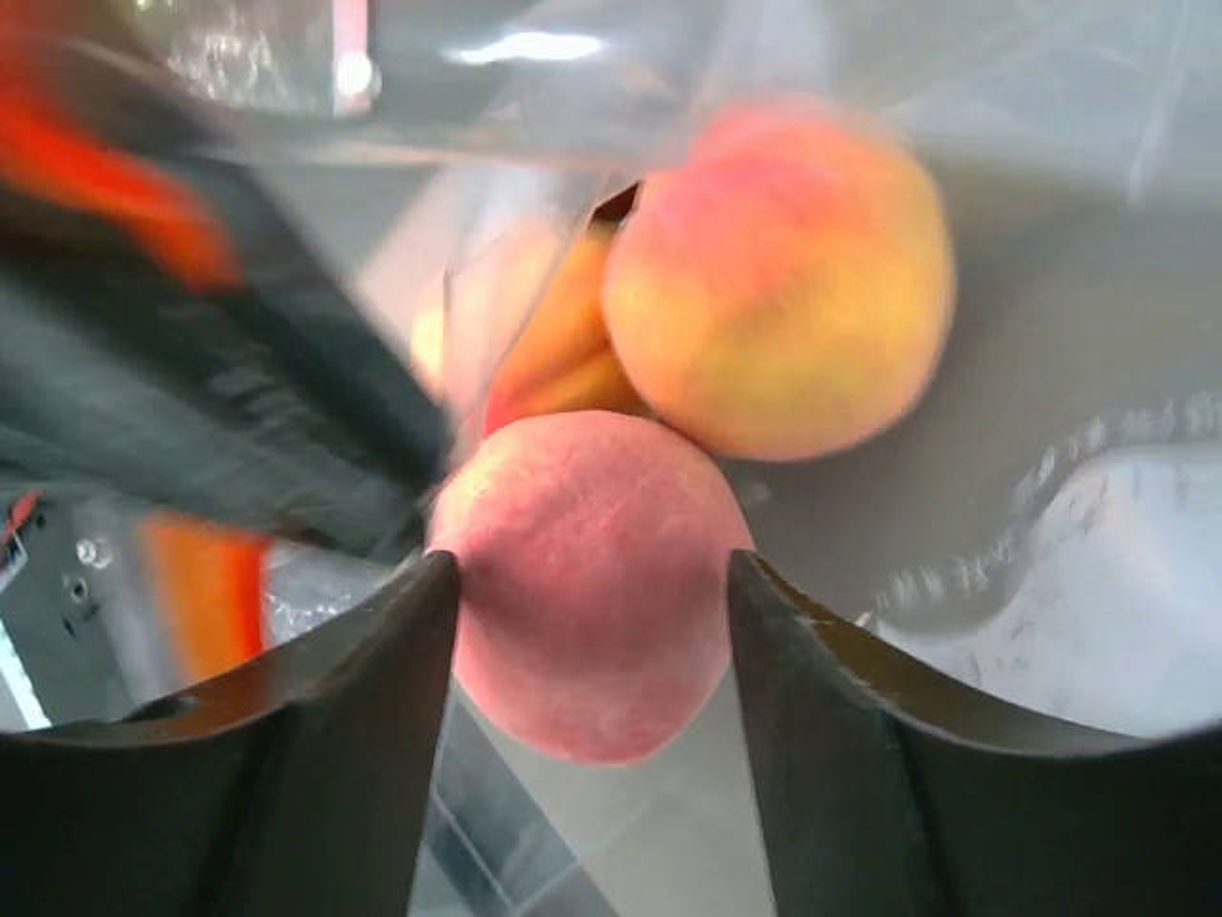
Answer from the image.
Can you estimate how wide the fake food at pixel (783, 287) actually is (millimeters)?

73 mm

